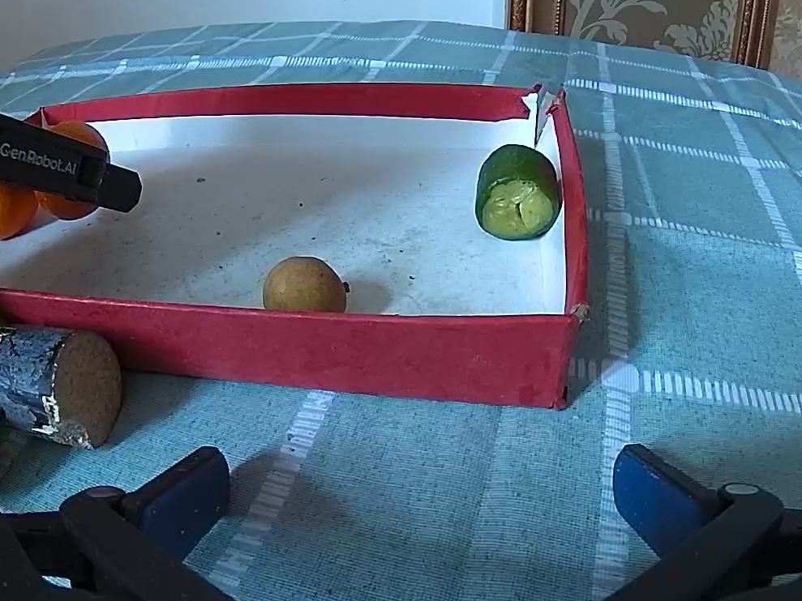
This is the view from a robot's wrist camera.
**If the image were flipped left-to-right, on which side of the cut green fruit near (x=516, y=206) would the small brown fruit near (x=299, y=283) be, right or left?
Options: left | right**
right

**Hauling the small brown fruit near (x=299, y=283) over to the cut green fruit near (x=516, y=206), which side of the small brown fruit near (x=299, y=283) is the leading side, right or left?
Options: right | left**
right

